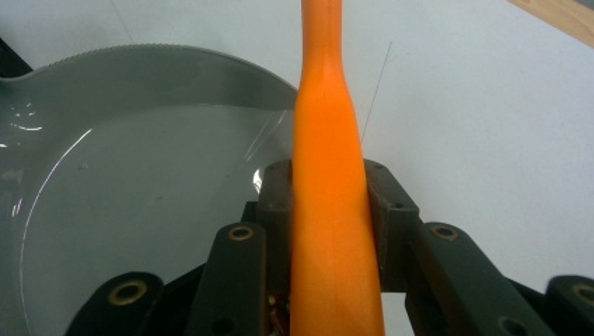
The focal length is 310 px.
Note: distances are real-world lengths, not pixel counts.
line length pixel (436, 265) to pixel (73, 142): 19.6cm.
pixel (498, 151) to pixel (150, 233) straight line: 19.5cm.
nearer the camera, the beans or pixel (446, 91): Beans not found.
